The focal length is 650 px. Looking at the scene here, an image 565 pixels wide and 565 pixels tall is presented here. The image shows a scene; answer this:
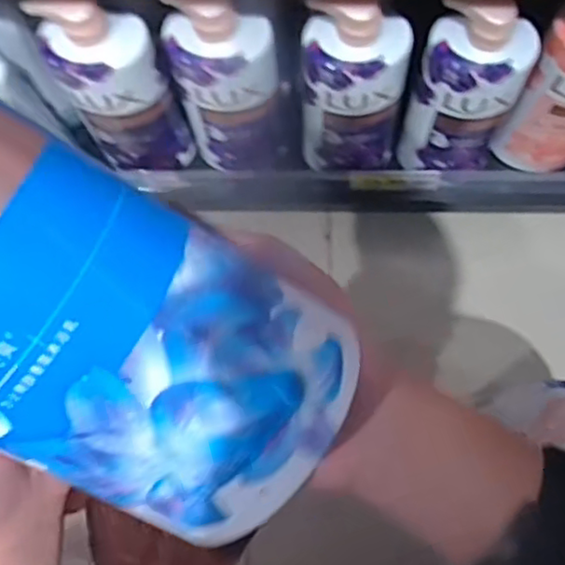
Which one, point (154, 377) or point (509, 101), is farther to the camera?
point (509, 101)

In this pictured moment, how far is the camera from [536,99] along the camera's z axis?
2.063ft

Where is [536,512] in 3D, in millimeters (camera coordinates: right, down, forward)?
(103, 93, 259)

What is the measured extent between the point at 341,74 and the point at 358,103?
4.1cm

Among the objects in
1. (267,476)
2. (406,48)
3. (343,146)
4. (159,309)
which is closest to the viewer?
(159,309)

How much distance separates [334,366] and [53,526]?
12.6 cm

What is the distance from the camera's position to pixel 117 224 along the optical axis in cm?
17.9

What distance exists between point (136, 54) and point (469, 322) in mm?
461

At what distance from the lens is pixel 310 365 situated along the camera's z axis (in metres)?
0.205

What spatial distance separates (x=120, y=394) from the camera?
18.2 cm

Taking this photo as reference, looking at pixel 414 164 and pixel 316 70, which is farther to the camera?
pixel 414 164

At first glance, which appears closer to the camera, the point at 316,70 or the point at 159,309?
the point at 159,309

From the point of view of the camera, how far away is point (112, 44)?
553 mm

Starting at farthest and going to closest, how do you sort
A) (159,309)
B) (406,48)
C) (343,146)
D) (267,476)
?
(343,146), (406,48), (267,476), (159,309)

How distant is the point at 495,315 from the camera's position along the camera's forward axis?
0.932 m

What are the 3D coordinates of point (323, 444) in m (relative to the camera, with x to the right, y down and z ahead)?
(0.013, 0.051, 0.205)

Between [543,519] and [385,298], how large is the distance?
0.541 m

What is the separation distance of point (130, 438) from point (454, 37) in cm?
46.7

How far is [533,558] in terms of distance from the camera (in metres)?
0.257

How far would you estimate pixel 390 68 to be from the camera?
0.544 m

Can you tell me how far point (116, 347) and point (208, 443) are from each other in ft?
0.136

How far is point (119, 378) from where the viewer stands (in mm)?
180

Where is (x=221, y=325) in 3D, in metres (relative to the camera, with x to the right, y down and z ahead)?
(-0.018, 0.013, 0.190)
